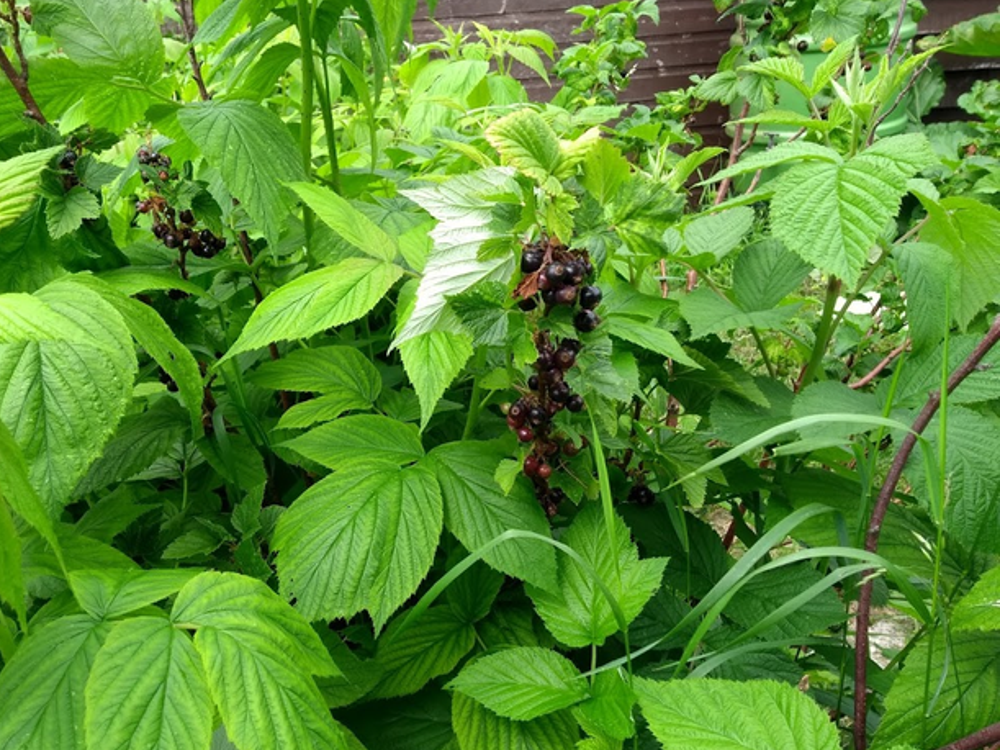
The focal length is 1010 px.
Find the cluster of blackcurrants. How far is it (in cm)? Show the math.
Position in the image: (544, 415)
Edges: (547, 515), (549, 338)
Span in pixels = sqrt((549 - 547)^2 + (515 - 338)^2) = 177 px
Actual span: about 7.6 cm
Distance from the camera = focal length * actual span / span in pixels = 1010 * 7.6 / 177 = 43.4 cm
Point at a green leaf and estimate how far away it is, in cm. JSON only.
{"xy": [41, 374], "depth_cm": 39.9}
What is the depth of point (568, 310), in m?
0.41
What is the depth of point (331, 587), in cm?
42.9
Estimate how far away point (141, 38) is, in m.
0.51
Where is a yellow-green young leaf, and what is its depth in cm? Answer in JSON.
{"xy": [277, 701], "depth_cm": 35.3}
